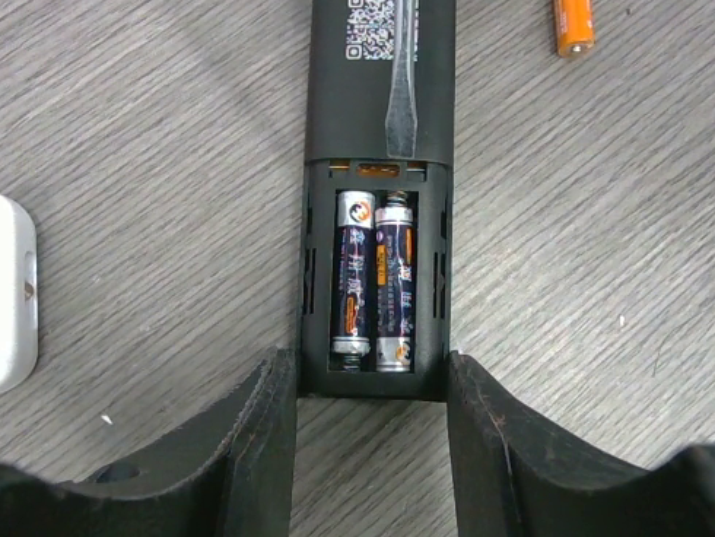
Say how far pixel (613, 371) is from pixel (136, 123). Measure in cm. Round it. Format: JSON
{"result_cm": 15}
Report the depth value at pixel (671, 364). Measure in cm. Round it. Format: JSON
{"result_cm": 16}
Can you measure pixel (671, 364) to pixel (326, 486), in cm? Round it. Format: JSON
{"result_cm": 14}
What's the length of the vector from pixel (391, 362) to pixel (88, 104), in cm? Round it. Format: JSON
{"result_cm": 11}
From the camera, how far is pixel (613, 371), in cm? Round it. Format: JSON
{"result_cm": 16}
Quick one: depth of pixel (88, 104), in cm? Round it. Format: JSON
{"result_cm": 16}
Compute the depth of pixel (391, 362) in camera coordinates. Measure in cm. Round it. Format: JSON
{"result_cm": 14}
